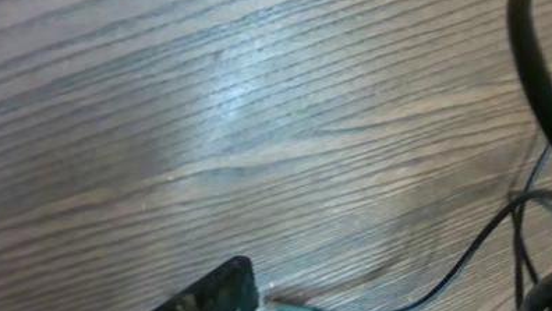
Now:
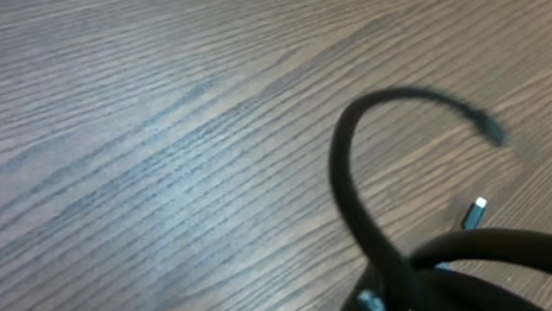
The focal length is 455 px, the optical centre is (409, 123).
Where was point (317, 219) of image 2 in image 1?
[451, 98]
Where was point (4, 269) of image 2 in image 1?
[190, 54]
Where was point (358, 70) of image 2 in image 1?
out of view
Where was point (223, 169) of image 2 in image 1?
[382, 23]
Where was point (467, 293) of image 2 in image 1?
on the gripper
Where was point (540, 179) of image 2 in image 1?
out of view
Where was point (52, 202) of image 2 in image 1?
[235, 6]
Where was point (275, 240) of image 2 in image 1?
[411, 105]
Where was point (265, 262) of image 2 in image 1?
[399, 123]
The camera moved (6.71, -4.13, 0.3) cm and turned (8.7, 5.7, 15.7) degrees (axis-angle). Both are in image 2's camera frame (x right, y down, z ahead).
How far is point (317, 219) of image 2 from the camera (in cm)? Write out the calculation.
Match in image 1: (451, 98)
Lens distortion: small
Corrected for the turn = (451, 98) rotated by (-8.7, -5.7, -15.7) degrees = (407, 162)
Disparity in x = 407 − 317 = 90 px
Pixels from centre = 407 − 409 = -2 px
Depth = (focal length × move right − pixels from centre × move ahead) ÷ disparity = (455 × 6.71 − (-2) × 0.3) ÷ 90 = (3053.05 − (-0.6)) ÷ 90 = 3053.65 ÷ 90 = 33.9 cm
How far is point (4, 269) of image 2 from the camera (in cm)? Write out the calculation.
Match in image 1: (190, 54)
Lens distortion: too large to triangulate
Depth by eye ≈ 24.3 cm
